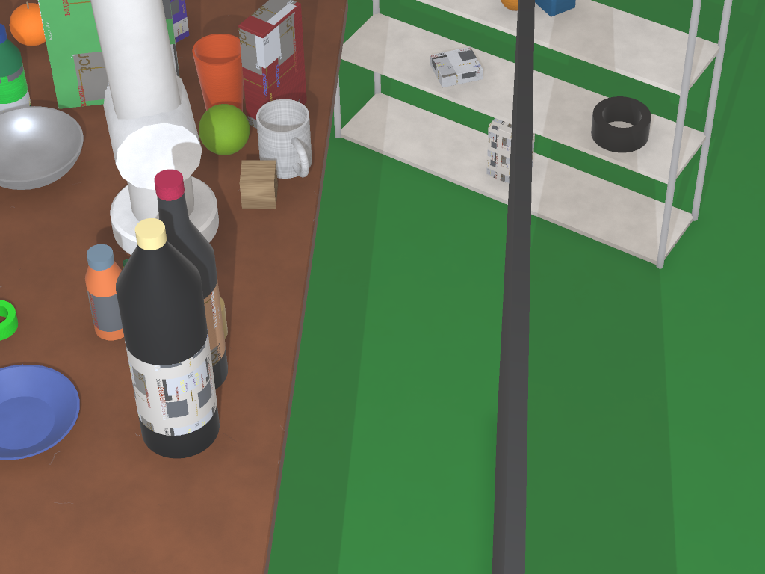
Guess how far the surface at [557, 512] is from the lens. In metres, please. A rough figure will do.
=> 3.0 m
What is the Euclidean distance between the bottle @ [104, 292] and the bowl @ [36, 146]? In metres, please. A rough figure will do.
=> 0.4 m
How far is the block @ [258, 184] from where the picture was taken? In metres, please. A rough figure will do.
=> 2.2 m
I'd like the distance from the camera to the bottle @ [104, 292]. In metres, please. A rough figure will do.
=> 2.0 m
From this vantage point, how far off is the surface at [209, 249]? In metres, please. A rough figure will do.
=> 1.9 m
